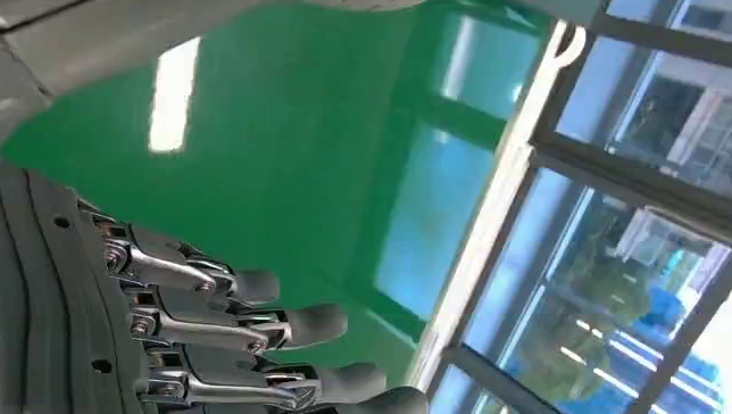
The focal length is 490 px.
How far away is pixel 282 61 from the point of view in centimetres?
34.4

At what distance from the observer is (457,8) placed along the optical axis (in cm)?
48.1

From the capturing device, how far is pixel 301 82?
14.48 inches

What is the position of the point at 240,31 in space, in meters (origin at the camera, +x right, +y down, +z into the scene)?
(-0.080, -0.111, 0.304)

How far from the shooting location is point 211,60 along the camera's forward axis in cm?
29.9

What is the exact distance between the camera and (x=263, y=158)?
37.4cm

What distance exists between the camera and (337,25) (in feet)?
1.200

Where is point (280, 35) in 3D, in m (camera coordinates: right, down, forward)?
(-0.059, -0.116, 0.330)

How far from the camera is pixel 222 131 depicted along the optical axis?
12.99 inches

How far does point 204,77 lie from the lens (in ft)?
0.983

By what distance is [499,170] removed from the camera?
79.3 cm
